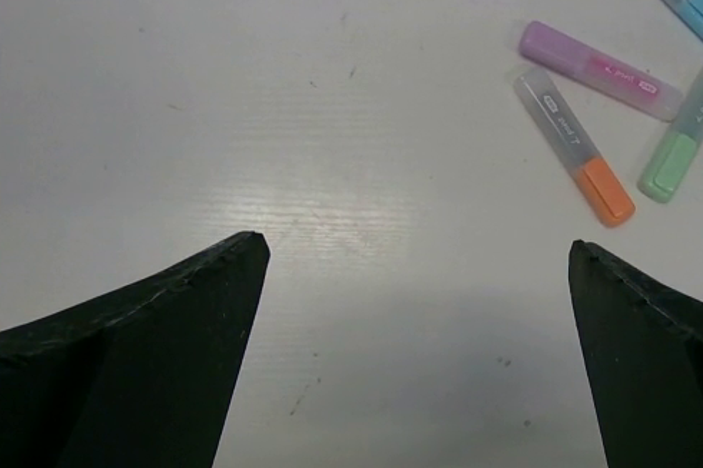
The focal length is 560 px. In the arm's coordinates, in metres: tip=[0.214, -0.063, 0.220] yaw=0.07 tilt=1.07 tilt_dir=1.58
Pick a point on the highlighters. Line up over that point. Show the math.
Highlighters: at (597, 70)
Spot straight below the gripper: (392, 272)
Gap right in the picture ~ 0.132 m
Gap up in the picture ~ 0.134 m
Picture right, in the arm's axes = (cos(yaw), sin(yaw)) = (cos(0.07), sin(0.07)) = (0.998, 0.070)
Picture up, in the arm's axes = (-sin(yaw), cos(yaw)) = (-0.070, 0.998)
Move = gap right * picture right + gap up * picture up = 0.132 * (0.998, 0.070) + 0.134 * (-0.070, 0.998) = (0.122, 0.143) m
New position = tip + move = (0.214, -0.063) + (0.122, 0.143) = (0.336, 0.080) m
Length of the move = sqrt(0.122**2 + 0.143**2) = 0.188 m
Lined up before the move (within 0.02 m)? 0.188 >= 0.02, so no
